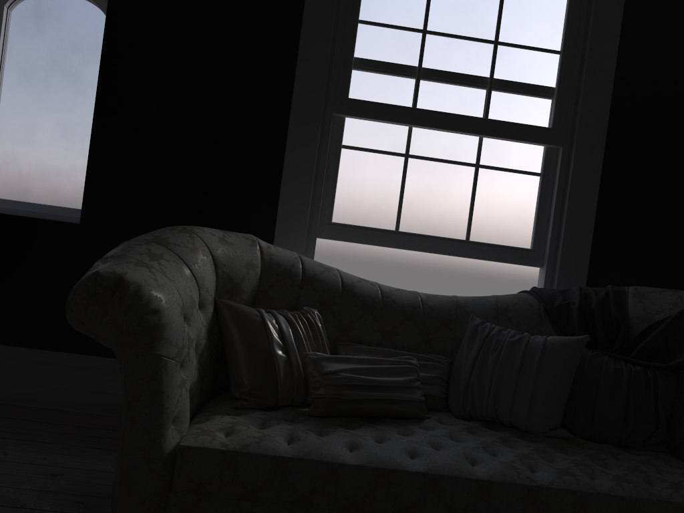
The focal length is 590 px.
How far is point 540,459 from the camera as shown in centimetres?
213

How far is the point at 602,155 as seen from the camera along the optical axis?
347cm

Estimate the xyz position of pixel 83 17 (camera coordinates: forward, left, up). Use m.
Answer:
(3.75, 1.63, 1.59)

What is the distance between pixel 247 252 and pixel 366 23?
5.36 ft

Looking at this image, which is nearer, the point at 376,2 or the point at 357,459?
the point at 357,459

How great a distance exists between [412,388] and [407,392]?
39 millimetres

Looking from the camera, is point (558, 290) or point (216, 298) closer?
point (216, 298)

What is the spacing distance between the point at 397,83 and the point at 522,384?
6.17 feet

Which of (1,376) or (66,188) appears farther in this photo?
(66,188)

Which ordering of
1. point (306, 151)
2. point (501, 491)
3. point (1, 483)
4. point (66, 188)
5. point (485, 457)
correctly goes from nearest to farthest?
point (501, 491), point (485, 457), point (1, 483), point (306, 151), point (66, 188)

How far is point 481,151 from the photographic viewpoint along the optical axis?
139 inches

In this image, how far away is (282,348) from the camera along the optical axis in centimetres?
242

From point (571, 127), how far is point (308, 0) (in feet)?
5.55

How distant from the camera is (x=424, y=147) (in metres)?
3.52

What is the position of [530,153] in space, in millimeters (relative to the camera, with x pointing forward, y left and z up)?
(3552, -1132, 686)

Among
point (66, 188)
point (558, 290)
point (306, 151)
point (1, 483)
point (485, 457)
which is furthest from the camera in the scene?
point (66, 188)

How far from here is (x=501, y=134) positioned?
11.4 ft

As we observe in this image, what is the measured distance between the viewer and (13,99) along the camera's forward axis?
12.2 feet

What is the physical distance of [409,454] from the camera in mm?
2041

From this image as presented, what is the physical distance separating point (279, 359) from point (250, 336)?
0.49 feet

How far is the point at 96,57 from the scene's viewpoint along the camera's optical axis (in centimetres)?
376

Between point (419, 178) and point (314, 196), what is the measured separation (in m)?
0.64

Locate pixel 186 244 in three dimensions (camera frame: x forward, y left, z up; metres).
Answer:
(2.38, 0.63, 0.10)
